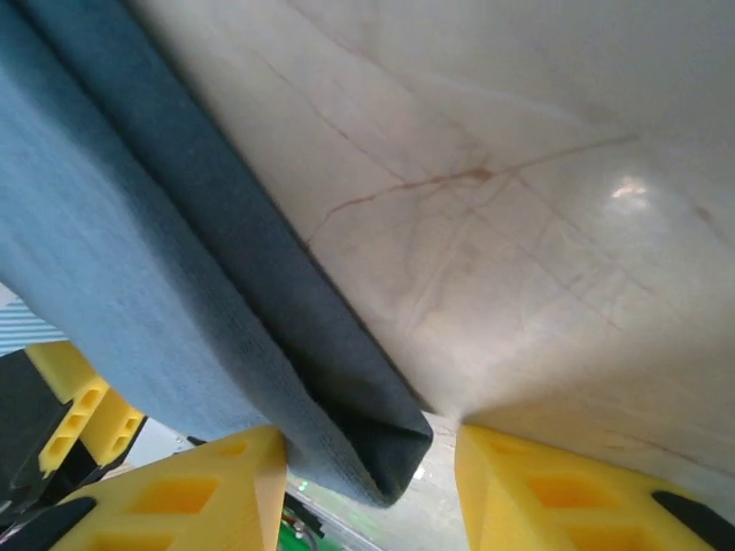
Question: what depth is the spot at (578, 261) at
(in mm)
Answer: 46

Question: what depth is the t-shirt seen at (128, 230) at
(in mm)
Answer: 72

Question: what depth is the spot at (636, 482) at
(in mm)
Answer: 65

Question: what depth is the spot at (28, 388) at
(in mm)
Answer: 196

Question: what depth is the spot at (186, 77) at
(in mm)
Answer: 61

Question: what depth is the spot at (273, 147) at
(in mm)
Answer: 61

